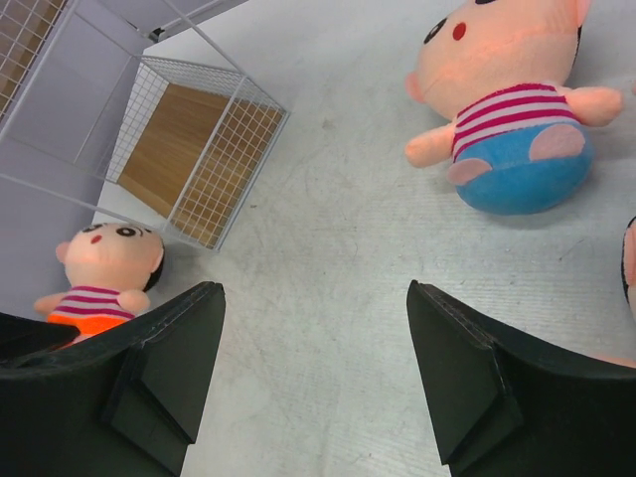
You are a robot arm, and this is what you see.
how far till the fingertips are even with the peach-skinned stuffed toy at (495, 62)
I need it in centimeters. Format: JSON
Answer:
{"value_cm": 17.3}
How much left-right adjustment before the fingers are lined up with the peach-skinned stuffed toy at (495, 62) (centimeters)? Format: JSON Use signs: + is right.
Answer:
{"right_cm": 12.2}
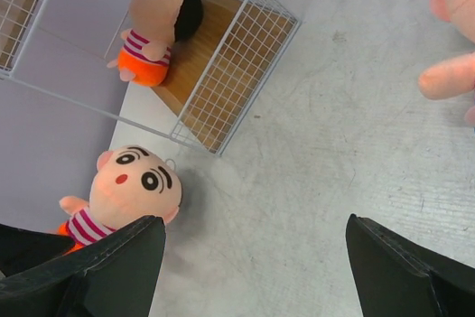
how far till the fingertips are even with the peach-skinned stuffed toy at (135, 185)
I need it in centimeters. Format: JSON
Answer:
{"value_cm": 17.0}
How much left-right adjustment before the fingers are lined up with the peach-skinned stuffed toy at (135, 185) (centimeters)? Format: JSON Positive means right.
Answer:
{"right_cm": -13.3}
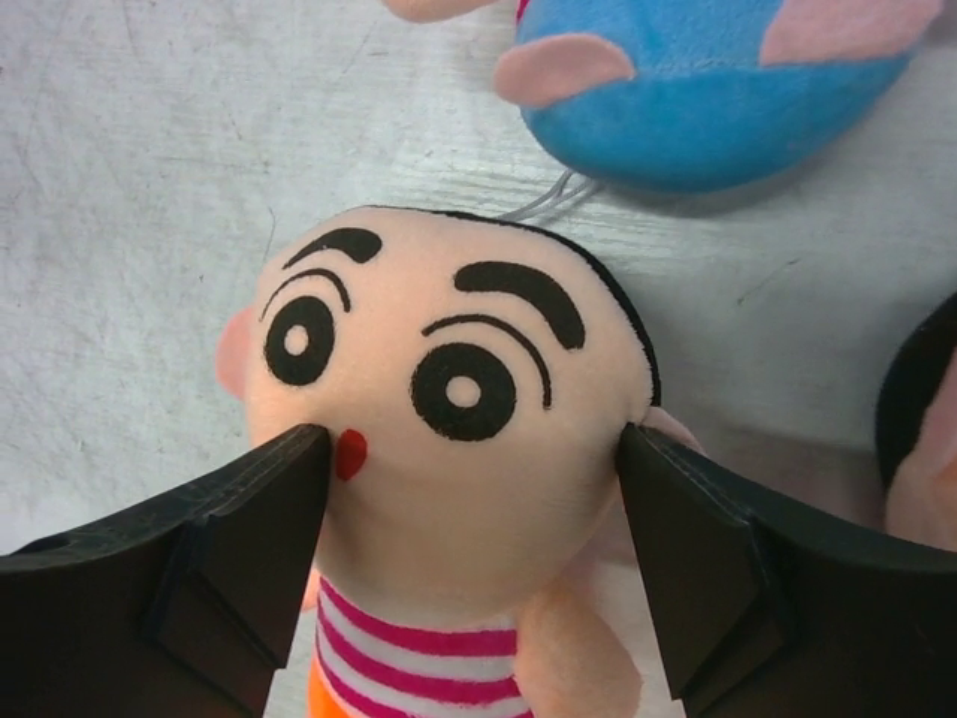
How much left-right adjustment before the fingers are lined up with the peach-skinned stuffed toy at (470, 358) (centimeters)? Format: JSON Count right as positive.
Answer:
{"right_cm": 0.2}
